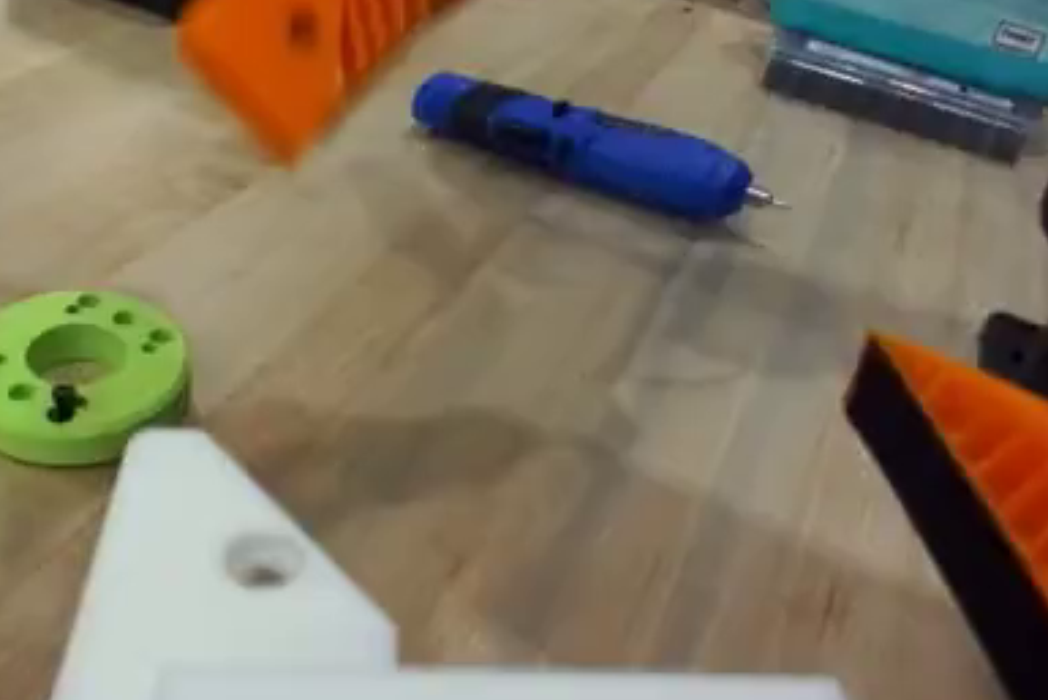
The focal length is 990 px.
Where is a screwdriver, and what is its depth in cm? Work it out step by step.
Pixel: (638, 162)
Endpoints: (413, 98), (785, 204)
Apparent size = √((785 − 413)² + (204 − 98)²) = 387 px
Physical size ≈ 23.8 cm
Depth = focal length × physical size ÷ apparent size = 990 × 23.8 ÷ 387 = 60.9 cm
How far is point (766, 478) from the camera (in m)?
0.417
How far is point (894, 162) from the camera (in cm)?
69.0
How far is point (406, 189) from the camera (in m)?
0.566
